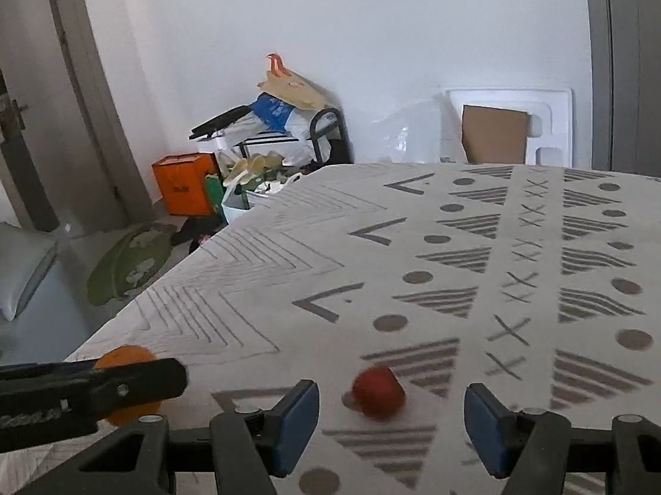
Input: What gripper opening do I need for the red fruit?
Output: ~0.020 m
